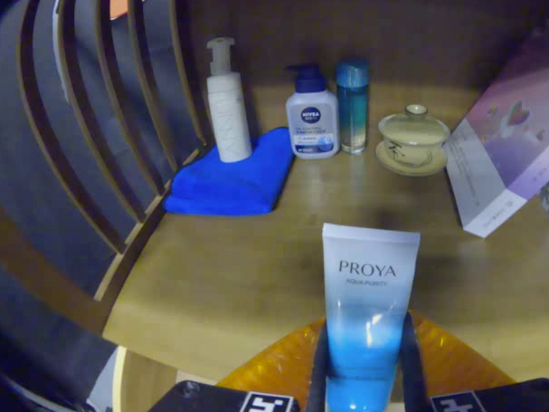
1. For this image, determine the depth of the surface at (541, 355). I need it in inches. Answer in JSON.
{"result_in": 4.7}
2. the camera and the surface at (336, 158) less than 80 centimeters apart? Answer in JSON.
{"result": true}
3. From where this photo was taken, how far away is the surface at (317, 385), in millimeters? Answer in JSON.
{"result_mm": 78}
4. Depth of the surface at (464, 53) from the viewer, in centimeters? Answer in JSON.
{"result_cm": 23.9}
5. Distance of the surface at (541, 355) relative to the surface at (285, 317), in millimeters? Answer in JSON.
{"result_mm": 209}
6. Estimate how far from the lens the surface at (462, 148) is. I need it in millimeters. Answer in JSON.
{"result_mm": 270}
